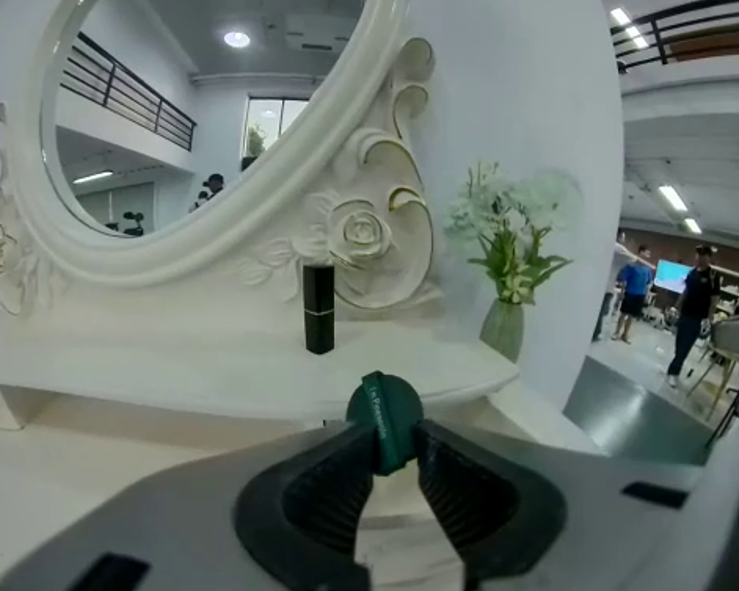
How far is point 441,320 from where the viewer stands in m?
0.28

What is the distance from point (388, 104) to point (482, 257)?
190 millimetres

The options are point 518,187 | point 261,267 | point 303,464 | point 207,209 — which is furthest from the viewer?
point 261,267

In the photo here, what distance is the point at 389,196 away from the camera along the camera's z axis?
0.24 meters

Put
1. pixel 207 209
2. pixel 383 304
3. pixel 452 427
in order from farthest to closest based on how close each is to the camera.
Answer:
pixel 383 304
pixel 207 209
pixel 452 427

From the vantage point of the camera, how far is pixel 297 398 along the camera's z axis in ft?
0.46

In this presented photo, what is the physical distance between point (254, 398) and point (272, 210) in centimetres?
16.1

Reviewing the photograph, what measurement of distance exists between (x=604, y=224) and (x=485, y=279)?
38.9 centimetres

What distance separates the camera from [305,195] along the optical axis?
0.22 metres

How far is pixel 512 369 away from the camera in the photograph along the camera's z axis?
17.9 centimetres

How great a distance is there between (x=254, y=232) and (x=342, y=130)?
0.13m

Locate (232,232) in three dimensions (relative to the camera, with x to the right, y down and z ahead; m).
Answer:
(-0.127, -0.058, 0.204)

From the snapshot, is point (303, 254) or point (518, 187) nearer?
point (518, 187)

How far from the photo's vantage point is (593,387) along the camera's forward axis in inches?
55.99

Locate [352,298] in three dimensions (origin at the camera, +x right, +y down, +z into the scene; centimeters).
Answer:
(-1.9, 0.3, 25.7)

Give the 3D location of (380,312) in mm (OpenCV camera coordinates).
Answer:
(12, 20, 267)

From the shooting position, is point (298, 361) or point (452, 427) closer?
point (452, 427)

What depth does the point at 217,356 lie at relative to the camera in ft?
0.59

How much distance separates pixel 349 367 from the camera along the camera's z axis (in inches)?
7.09

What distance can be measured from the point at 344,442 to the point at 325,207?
0.673 feet

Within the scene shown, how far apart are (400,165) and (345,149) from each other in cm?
5.8

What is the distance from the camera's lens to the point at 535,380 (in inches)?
18.21

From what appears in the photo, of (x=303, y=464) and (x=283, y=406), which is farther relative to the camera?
(x=283, y=406)
